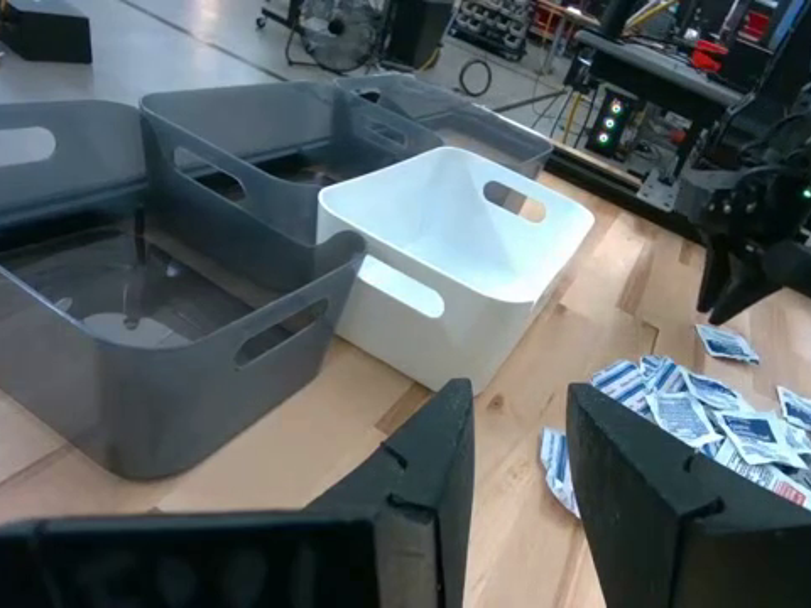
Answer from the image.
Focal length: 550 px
Centering the tool tip on the white bin at column 465, row 262 calls for a sideways translation of 2.1 centimeters left.
The axial distance from the jaws to the grey bin at column 130, row 304 is 21.7 centimeters.
The forward offset of the white bin at column 465, row 262 from the gripper's fingertips along the gripper's pointing direction is 36.6 centimeters.
To grasp the grey bin at column 130, row 304, the jaws have to slide left.
